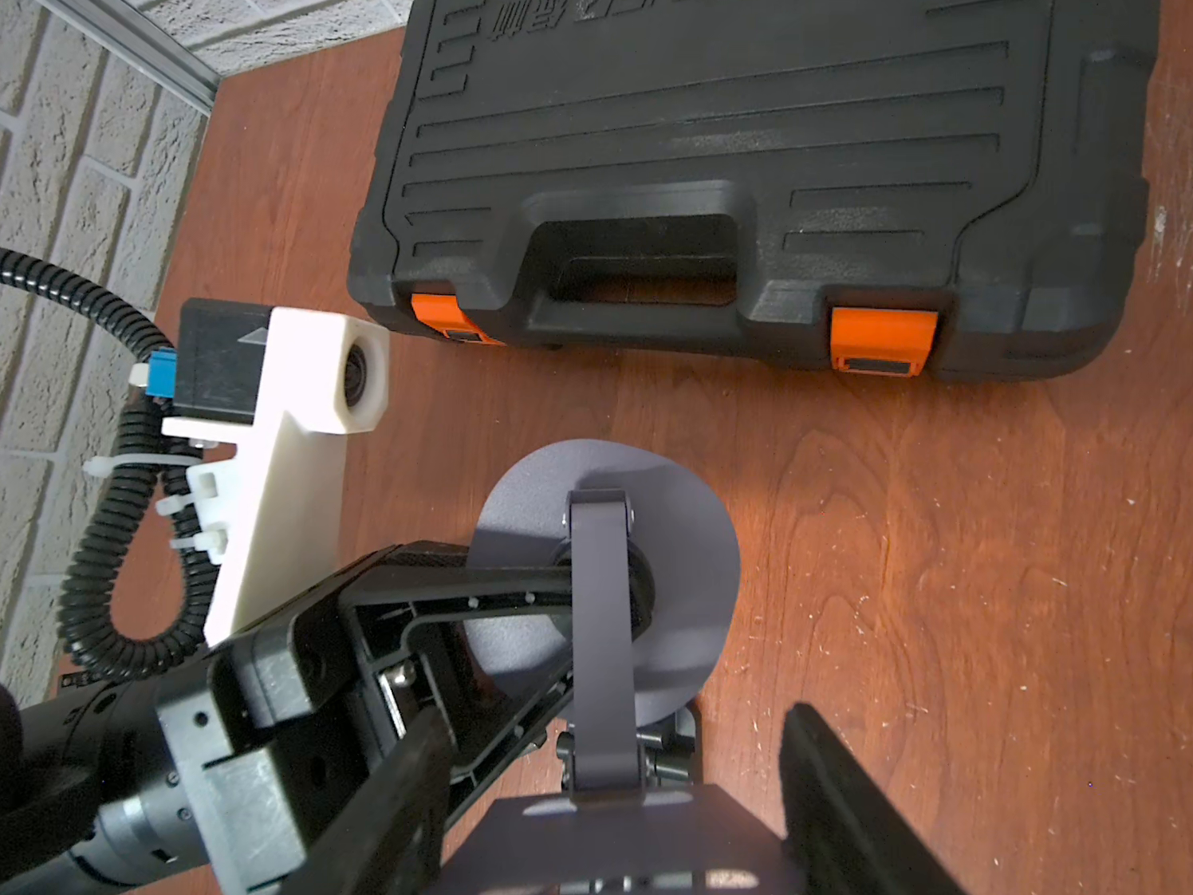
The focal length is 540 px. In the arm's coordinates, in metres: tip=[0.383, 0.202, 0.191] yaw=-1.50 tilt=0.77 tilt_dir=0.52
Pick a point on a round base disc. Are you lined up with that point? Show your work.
Round base disc: pixel (685, 660)
Going straight down, the gripper lands at: (717, 667)
Offset right in the picture ≈ -0.010 m
Offset up in the picture ≈ 0.002 m
Picture right, in the arm's axes = (cos(yaw), sin(yaw)) = (cos(-1.50), sin(-1.50)) = (0.071, -0.997)
Picture up, in the arm's axes = (-sin(yaw), cos(yaw)) = (0.997, 0.071)
Move = offset right × picture right + offset up × picture up = -0.010 × (0.071, -0.997) + 0.002 × (0.997, 0.071) = (0.001, 0.010) m
New position = tip + move = (0.383, 0.202) + (0.001, 0.010) = (0.384, 0.212) m
Distance to move = √(0.001² + 0.010²) = 0.010 m
Lined up (within 0.02 m)? 0.010 < 0.02, so yes
